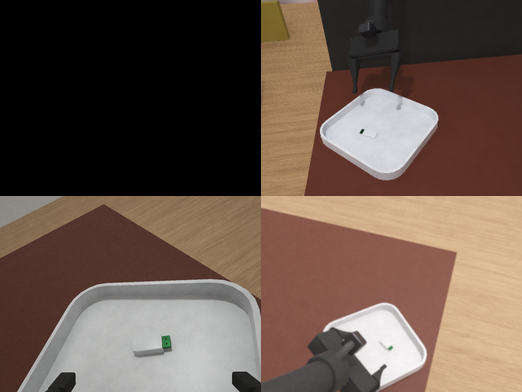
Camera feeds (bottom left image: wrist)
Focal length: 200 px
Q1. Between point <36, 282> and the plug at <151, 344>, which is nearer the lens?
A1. Closer: the plug at <151, 344>

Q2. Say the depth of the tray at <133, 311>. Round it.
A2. About 28 centimeters.

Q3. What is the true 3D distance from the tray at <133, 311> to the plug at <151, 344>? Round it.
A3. Roughly 7 centimeters in a straight line.

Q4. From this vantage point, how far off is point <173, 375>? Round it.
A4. Close to 20 centimeters.

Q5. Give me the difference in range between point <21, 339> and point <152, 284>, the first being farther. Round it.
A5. The gap is 4 centimeters.

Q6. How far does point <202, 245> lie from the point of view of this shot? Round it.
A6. Roughly 159 centimeters from the viewpoint.

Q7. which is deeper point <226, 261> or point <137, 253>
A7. Point <226, 261> is the more distant one.

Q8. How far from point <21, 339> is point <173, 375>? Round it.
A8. It comes to 24 centimeters.

